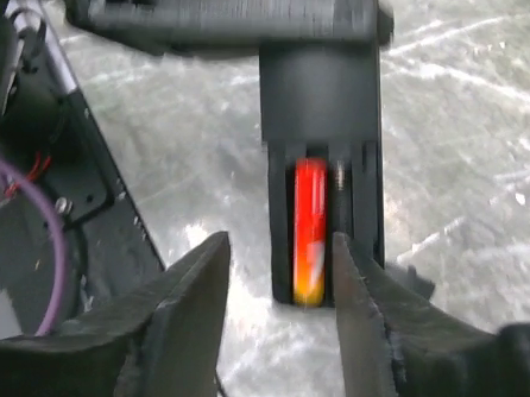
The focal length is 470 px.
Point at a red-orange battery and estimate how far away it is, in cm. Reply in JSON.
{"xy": [309, 221], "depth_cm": 14.9}
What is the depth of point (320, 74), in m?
0.142
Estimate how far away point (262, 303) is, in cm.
34.4
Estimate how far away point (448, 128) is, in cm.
36.1
